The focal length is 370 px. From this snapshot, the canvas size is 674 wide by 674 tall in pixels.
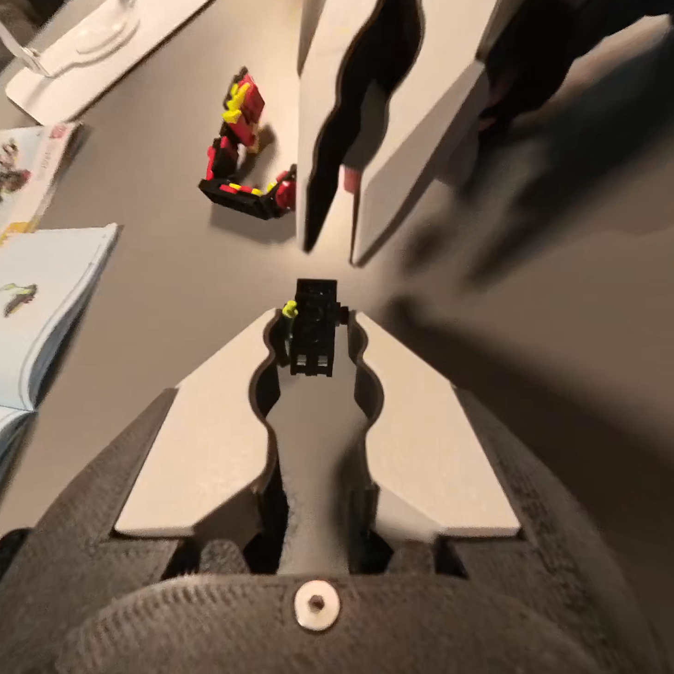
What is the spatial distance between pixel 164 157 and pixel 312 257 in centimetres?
16.8

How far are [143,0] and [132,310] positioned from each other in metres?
0.408

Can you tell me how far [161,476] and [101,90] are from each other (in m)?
0.421

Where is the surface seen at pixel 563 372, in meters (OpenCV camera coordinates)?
(0.089, 0.015, 0.151)

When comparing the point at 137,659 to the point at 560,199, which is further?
the point at 560,199

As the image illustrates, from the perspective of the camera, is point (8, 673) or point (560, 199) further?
point (560, 199)

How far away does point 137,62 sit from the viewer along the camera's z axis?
1.181ft

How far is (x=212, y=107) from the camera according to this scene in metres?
0.296

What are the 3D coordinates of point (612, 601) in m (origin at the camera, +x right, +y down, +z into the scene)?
(0.040, 0.039, 0.055)

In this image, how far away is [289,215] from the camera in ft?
0.741

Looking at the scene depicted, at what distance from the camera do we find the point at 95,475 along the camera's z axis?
6.9 centimetres

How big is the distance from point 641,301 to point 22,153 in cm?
45.4

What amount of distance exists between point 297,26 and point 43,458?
1.201 feet

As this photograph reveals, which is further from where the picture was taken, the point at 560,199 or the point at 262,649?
the point at 560,199

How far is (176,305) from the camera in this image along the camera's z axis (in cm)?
21.5

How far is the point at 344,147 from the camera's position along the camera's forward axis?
0.475ft

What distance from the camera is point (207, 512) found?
63 millimetres

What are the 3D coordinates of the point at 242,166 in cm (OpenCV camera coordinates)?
(-6.6, -11.6, 25.6)

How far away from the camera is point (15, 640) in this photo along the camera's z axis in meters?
0.046

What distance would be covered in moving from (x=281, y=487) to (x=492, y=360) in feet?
0.339

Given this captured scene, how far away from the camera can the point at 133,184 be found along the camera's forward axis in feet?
0.910
